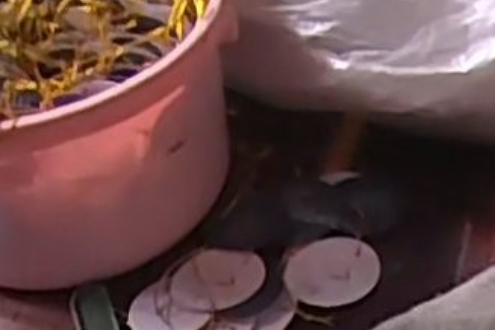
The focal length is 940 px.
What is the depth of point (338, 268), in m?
0.533
